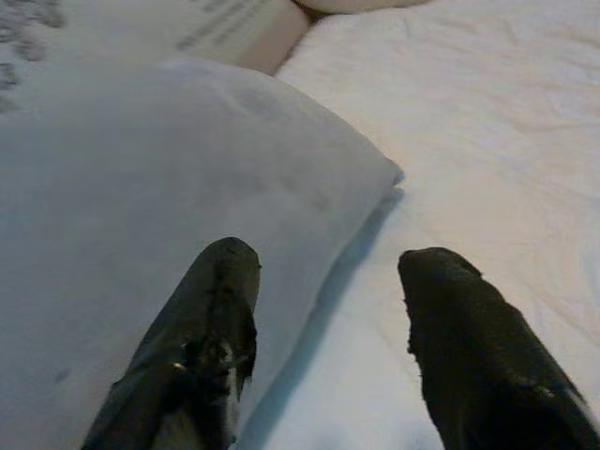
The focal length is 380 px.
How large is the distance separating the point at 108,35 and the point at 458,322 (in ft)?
1.486

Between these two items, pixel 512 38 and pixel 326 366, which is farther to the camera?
pixel 512 38

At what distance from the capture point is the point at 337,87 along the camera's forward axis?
62.4cm

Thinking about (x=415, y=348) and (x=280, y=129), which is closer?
(x=415, y=348)

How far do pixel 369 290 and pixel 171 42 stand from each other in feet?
1.278

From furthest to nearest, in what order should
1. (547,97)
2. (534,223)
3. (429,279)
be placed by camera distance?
1. (547,97)
2. (534,223)
3. (429,279)

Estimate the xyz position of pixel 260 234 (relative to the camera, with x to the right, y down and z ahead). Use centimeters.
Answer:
(-2.5, 0.8, 23.5)

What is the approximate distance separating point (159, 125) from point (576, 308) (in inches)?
11.61

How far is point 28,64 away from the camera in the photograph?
324 millimetres

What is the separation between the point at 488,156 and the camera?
405mm

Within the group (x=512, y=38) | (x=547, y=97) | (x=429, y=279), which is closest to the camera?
(x=429, y=279)

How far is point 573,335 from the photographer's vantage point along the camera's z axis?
24.3 centimetres

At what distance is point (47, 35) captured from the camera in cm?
34.4

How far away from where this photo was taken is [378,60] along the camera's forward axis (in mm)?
681

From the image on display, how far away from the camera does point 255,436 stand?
23.3 cm

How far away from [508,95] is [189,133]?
0.448m

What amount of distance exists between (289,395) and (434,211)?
210 millimetres

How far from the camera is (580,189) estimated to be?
340mm

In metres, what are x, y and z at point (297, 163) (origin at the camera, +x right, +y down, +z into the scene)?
(-0.002, -0.040, 0.269)

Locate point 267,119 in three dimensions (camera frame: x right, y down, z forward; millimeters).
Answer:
(-23, -72, 270)

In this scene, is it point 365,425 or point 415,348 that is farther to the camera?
point 365,425

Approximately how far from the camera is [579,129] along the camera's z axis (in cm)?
41.1
